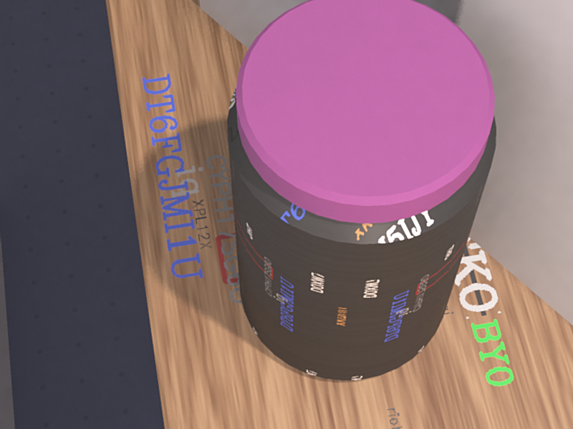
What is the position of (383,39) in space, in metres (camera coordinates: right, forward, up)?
(0.031, 0.358, 0.055)

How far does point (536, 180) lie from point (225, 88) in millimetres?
168

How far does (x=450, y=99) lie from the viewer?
0.35m

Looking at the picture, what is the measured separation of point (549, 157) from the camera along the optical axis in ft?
1.32

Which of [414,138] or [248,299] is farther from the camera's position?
[248,299]

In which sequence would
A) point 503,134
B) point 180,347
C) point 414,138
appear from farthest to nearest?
point 180,347, point 503,134, point 414,138

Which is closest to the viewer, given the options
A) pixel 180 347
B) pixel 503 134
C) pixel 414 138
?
pixel 414 138

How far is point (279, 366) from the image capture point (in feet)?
1.51

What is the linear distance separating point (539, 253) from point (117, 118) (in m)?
0.98

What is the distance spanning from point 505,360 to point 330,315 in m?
0.10

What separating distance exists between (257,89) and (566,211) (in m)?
0.14

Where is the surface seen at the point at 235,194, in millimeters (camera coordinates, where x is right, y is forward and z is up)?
(-17, 380, 7)

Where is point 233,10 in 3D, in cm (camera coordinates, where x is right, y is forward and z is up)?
(-2.4, 52.2, 9.4)

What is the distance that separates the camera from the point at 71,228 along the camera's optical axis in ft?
4.28

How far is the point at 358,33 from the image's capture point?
35.9 centimetres

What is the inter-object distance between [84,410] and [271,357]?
30.76 inches

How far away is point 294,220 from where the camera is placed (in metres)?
0.35

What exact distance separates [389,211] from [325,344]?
0.10m

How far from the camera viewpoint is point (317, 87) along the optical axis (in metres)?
0.35

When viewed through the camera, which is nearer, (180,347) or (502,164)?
(502,164)

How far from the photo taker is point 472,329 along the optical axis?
0.47 meters

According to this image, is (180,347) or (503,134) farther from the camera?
(180,347)

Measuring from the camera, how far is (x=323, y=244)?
0.35 meters
